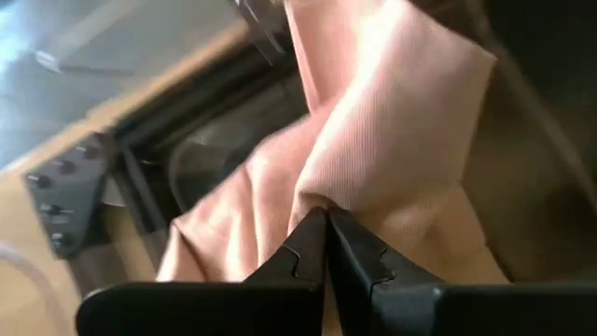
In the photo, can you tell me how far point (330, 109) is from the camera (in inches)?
5.08

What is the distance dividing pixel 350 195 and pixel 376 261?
4.1 centimetres

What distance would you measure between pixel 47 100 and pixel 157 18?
10.3 centimetres

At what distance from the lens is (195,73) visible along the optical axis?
178 millimetres

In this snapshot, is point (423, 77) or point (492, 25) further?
point (492, 25)

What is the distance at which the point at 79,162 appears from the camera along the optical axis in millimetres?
188

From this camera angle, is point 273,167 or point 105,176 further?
point 105,176

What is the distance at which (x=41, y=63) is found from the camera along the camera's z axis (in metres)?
0.217

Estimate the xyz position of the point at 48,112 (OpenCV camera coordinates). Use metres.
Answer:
(-0.180, -0.042, 0.214)

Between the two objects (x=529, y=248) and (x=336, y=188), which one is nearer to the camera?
(x=336, y=188)

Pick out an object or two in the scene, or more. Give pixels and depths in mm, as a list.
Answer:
- peach towel [392,140]: 107 mm

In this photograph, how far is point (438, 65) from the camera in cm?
11.2

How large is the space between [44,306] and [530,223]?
12.23 inches

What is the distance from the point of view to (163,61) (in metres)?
0.190

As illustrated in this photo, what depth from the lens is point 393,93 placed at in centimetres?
10.9

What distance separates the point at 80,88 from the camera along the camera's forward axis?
20.9 cm

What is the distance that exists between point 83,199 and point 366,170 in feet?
0.594

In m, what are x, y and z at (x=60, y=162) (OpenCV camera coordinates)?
(-0.153, -0.005, 0.191)
